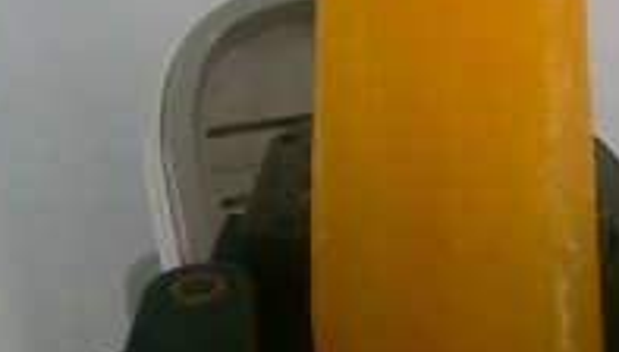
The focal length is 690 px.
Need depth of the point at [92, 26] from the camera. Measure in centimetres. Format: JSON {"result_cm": 20.5}
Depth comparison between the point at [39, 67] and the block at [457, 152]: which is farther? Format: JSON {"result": "point at [39, 67]"}
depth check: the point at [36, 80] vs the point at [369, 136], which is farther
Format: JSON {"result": "point at [36, 80]"}
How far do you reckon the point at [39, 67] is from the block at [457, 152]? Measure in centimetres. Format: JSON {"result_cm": 16.6}
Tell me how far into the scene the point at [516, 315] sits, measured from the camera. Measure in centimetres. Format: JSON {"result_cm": 6.9}
